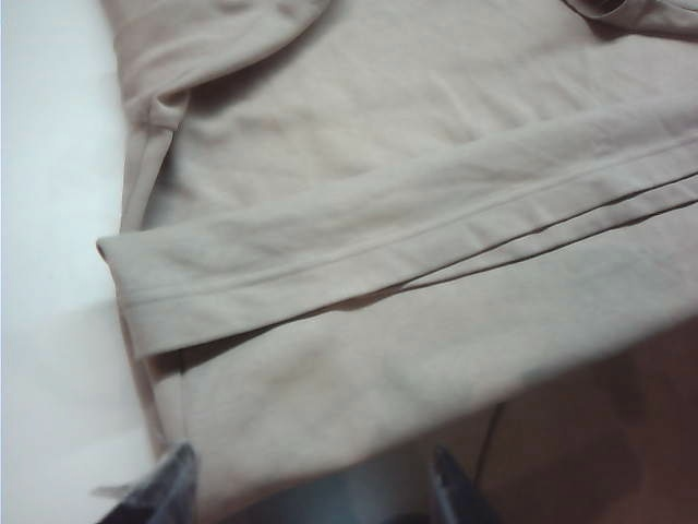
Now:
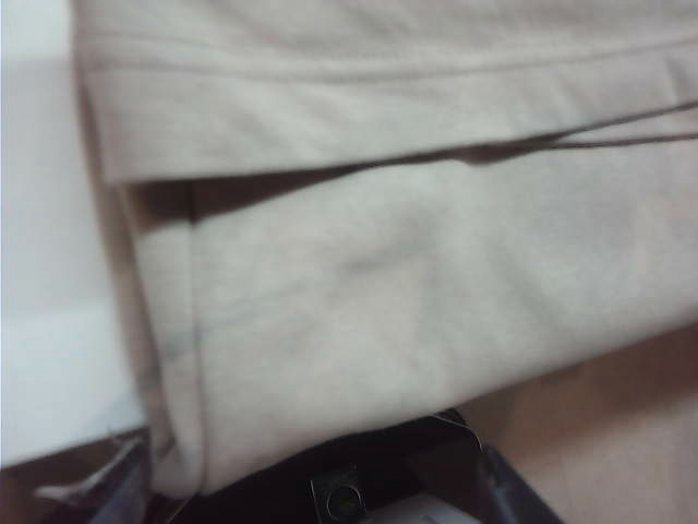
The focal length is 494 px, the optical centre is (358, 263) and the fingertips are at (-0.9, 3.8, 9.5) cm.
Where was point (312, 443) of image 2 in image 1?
[259, 488]
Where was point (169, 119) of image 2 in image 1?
[163, 323]
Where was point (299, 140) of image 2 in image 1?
[234, 318]
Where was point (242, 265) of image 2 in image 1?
[208, 390]
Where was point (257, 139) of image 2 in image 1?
[210, 322]
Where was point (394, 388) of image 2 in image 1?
[311, 452]
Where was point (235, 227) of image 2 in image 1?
[204, 370]
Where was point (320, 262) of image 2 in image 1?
[252, 382]
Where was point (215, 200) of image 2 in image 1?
[194, 357]
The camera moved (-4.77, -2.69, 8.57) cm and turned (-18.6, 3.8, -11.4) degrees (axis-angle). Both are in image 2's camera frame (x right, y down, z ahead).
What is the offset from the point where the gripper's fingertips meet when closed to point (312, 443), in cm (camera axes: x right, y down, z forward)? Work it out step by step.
In image 1: (259, 488)
Lens distortion: small
With the camera's turn undone = (259, 488) rotated by (18.6, -3.8, 11.4) degrees = (209, 292)
Shift in y = 292 − 443 = -151 px
Pixels from centre = 292 − 263 = 29 px
Depth = (focal length × move down − pixels from centre × move ahead) / shift = (494 × (-2.69) − 29 × 8.57) / (-151) = (-1328.86 − 248.53) / (-151) = -1577.39 / (-151) = 10.4 cm
Right of the camera = (x − centre x) × depth / focal length = (312 − 358) × 10.4 / 494 = -1.0 cm
Down from the camera = (y − centre y) × depth / focal length = (443 − 263) × 10.4 / 494 = 3.8 cm
Offset = (right, down, depth) − fingertips = (-1.0, 3.8, 10.4) − (-0.9, 3.8, 9.5) = (-0.1, 0.0, 0.9) cm
Between the fingers? maybe
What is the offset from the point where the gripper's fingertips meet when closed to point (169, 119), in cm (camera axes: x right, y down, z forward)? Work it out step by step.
In image 1: (163, 323)
Lens distortion: small
With the camera's turn undone = (163, 323) rotated by (18.6, -3.8, 11.4) degrees = (126, 115)
Shift in x = 126 − 169 = -43 px
Pixels from centre = 126 − 358 = -232 px
Depth = (focal length × move right − pixels from centre × move ahead) / shift = (494 × (-4.77) − (-232) × 8.57) / (-43) = (-2356.38 − (-1988.24)) / (-43) = -368.14 / (-43) = 8.6 cm
Right of the camera = (x − centre x) × depth / focal length = (169 − 358) × 8.6 / 494 = -3.3 cm
Down from the camera = (y − centre y) × depth / focal length = (119 − 263) × 8.6 / 494 = -2.5 cm
Offset = (right, down, depth) − fingertips = (-3.3, -2.5, 8.6) − (-0.9, 3.8, 9.5) = (-2.4, -6.3, -0.9) cm
Between the fingers? no
